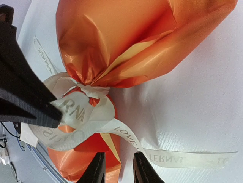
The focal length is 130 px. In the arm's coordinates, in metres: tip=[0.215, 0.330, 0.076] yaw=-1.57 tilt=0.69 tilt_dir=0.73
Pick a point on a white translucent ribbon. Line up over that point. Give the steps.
White translucent ribbon: pixel (173, 157)
Where the gripper would land: (149, 132)
Gap right in the picture ≈ 0.034 m
Gap up in the picture ≈ -0.034 m
Picture right, in the arm's axes = (cos(yaw), sin(yaw)) = (cos(-1.57), sin(-1.57)) = (0.001, -1.000)
Picture up, in the arm's axes = (-sin(yaw), cos(yaw)) = (1.000, 0.001)
Move = gap right · picture right + gap up · picture up = 0.034 · (0.001, -1.000) + (-0.034) · (1.000, 0.001) = (-0.034, -0.034) m
Target = tip + move = (0.215, 0.330) + (-0.034, -0.034) = (0.181, 0.296) m
Distance to move = √((-0.034)² + (-0.034)²) = 0.048 m
Lined up to begin with (within 0.02 m)? 0.048 ≥ 0.02, so no
